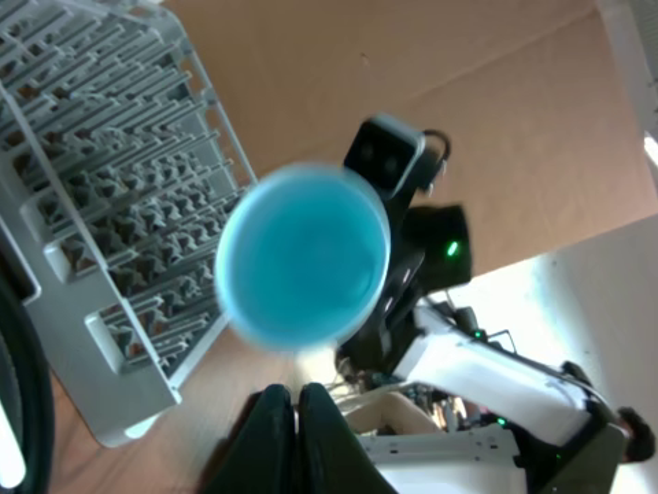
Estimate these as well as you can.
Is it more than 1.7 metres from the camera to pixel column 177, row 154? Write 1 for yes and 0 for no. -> 0
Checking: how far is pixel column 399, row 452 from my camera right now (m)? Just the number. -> 0.492
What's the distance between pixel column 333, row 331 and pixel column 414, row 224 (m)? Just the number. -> 0.144
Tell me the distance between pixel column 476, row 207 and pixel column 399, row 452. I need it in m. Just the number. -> 0.606
